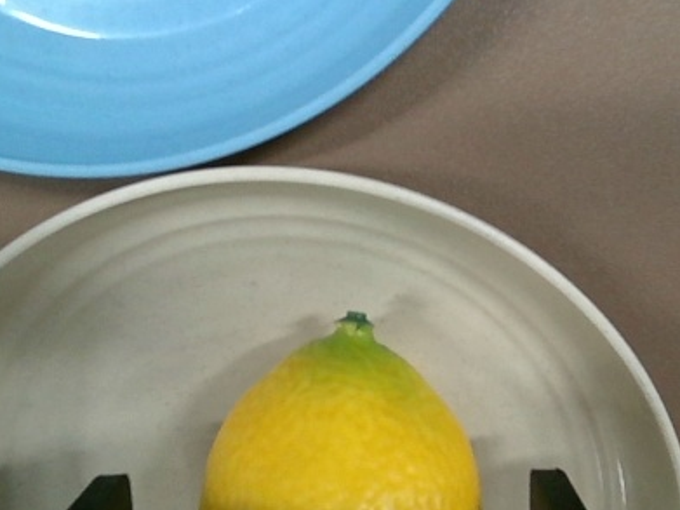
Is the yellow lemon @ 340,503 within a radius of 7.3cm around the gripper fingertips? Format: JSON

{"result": true}

